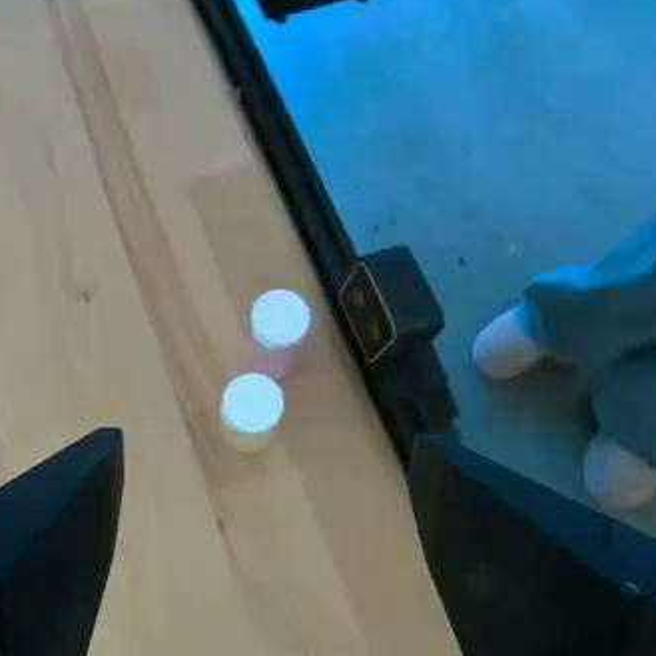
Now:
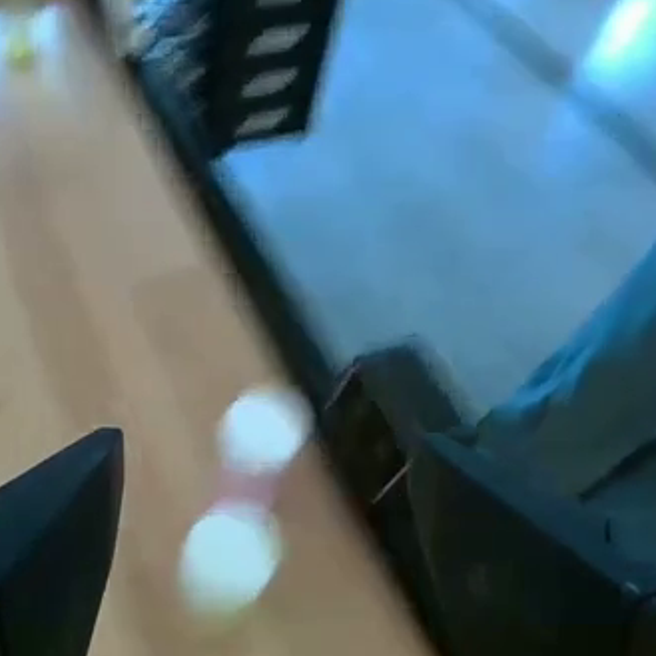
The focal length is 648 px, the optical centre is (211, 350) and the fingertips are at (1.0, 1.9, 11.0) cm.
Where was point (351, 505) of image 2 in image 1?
[354, 360]
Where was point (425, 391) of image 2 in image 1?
[415, 290]
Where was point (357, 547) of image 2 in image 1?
[358, 391]
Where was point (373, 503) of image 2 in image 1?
[369, 363]
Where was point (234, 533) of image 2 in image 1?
[262, 386]
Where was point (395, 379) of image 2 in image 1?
[388, 277]
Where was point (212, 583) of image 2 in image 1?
[242, 426]
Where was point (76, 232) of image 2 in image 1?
[143, 133]
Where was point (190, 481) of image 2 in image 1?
[232, 345]
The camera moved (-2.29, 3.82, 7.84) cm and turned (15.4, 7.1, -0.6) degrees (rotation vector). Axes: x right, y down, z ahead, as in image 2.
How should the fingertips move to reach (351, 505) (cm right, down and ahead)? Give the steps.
In image 1: (354, 360)
Lens distortion: small
Without the rotation = (354, 360) rotated by (-15.4, -7.1, 0.6) degrees = (274, 539)
Parallax in x = 274 - 351 = -77 px
Pixels from centre = 274 - 211 = 63 px
Depth = (focal length · move right - pixels from centre · move ahead) / parallax = (648 · (-2.29) - 63 · 7.84) / (-77) = (-1483.92 - 493.92) / (-77) = -1977.84 / (-77) = 25.7 cm
Right of the camera = (x - centre x) · depth / focal length = (351 - 211) · 25.7 / 648 = 5.6 cm
Down from the camera = (y - centre y) · depth / focal length = (505 - 350) · 25.7 / 648 = 6.1 cm
Offset = (right, down, depth) - fingertips = (5.6, 6.1, 25.7) - (1.0, 1.9, 11.0) = (4.6, 4.2, 14.7) cm
If I closed now, would that point be between the fingertips? no
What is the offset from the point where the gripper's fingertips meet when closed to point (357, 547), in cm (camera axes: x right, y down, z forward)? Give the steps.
In image 1: (358, 391)
Lens distortion: small
Without the rotation = (358, 391) rotated by (-15.4, -7.1, 0.6) degrees = (279, 572)
Parallax in x = 279 - 357 = -78 px
Pixels from centre = 279 - 211 = 68 px
Depth = (focal length · move right - pixels from centre · move ahead) / parallax = (648 · (-2.29) - 68 · 7.84) / (-78) = (-1483.92 - 533.12) / (-78) = -2017.04 / (-78) = 25.9 cm
Right of the camera = (x - centre x) · depth / focal length = (357 - 211) · 25.9 / 648 = 5.8 cm
Down from the camera = (y - centre y) · depth / focal length = (547 - 350) · 25.9 / 648 = 7.9 cm
Offset = (right, down, depth) - fingertips = (5.8, 7.9, 25.9) - (1.0, 1.9, 11.0) = (4.8, 6.0, 14.9) cm
If I closed now, would that point be between the fingertips? no
